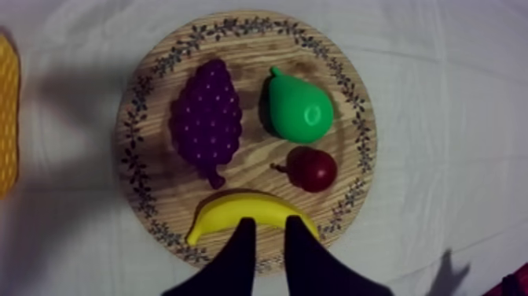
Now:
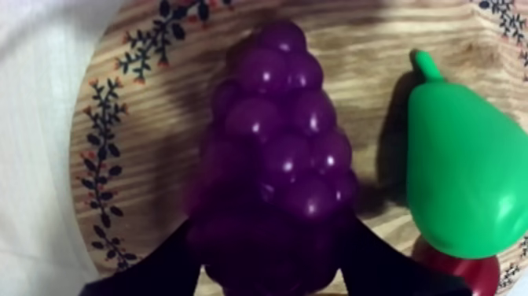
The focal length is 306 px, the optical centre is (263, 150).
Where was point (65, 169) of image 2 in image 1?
[109, 122]
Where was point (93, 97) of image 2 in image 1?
[138, 82]
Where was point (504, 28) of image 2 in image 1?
[315, 54]
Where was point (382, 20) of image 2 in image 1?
[257, 56]
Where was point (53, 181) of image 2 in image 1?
[99, 130]
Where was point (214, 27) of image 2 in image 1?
[192, 58]
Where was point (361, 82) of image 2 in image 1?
[248, 81]
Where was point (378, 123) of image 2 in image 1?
[257, 97]
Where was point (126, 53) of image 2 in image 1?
[156, 66]
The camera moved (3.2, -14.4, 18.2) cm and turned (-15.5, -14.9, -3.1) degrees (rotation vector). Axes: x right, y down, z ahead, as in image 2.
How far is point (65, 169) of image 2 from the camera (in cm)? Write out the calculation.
Same point in image 1: (109, 122)
Lens distortion: too large to triangulate
Estimated depth ≈ 16.0 cm
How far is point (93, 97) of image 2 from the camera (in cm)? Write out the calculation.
Same point in image 1: (138, 82)
Lens distortion: too large to triangulate
Estimated depth ≈ 13.5 cm
